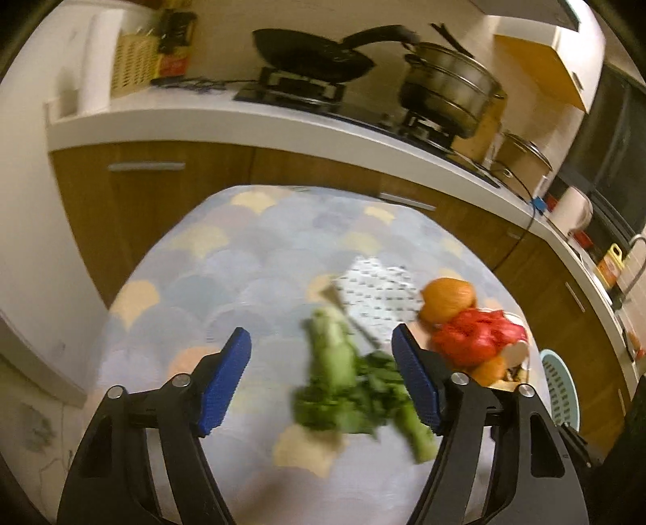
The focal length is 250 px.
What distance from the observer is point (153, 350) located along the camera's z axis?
0.495ft

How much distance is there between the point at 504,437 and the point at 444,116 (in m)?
0.747

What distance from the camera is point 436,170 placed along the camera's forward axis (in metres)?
0.408

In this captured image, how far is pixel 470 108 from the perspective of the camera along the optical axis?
51.0cm

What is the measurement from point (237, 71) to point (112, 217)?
62.5 centimetres

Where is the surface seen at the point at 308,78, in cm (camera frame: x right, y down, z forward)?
(-3.8, -47.6, 49.1)

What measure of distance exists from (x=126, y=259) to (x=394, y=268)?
0.516 m

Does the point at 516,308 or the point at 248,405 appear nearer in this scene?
the point at 248,405

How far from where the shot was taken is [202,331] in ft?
0.581

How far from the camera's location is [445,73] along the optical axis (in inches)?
18.06

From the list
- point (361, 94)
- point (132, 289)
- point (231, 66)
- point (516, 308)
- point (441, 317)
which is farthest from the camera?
point (361, 94)

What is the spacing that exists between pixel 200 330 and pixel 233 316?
0.105 ft

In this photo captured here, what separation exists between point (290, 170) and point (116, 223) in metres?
0.348

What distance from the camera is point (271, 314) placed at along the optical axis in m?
0.210

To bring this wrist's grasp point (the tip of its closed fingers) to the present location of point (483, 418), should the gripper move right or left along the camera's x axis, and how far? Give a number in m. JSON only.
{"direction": "right", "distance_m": 0.048}

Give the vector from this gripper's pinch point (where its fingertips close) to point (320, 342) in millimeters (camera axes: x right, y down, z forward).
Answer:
(-2, 23, 59)

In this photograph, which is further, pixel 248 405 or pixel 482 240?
pixel 482 240

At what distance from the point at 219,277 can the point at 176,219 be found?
0.253 meters

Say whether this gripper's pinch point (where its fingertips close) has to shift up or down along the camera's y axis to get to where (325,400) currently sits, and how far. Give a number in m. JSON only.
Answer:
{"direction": "down", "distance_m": 0.056}

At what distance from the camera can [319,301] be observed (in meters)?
0.237

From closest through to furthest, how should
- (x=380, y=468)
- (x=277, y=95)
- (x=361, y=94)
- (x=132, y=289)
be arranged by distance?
(x=380, y=468) → (x=132, y=289) → (x=277, y=95) → (x=361, y=94)

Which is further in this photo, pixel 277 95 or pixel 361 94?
pixel 361 94

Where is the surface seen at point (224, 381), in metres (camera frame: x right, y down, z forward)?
(-0.037, 0.042, 0.080)

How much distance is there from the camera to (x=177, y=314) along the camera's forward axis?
17.7cm

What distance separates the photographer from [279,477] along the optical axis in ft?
0.398

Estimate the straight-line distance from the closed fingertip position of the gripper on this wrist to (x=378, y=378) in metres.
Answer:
0.078

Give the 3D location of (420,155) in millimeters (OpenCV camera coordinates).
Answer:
(179, -209, 401)
